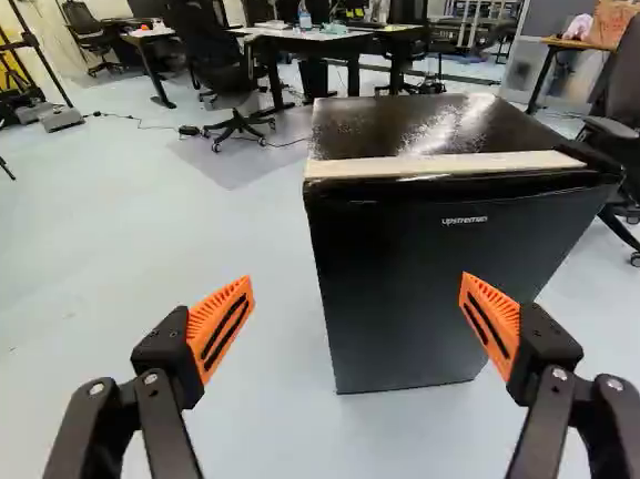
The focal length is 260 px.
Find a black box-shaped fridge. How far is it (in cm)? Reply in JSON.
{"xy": [430, 187], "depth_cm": 37.4}
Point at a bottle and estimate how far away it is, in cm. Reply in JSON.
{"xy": [305, 19], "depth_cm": 203.9}
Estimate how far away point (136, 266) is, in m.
1.312
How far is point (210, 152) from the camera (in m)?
2.306
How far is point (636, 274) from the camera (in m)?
1.234
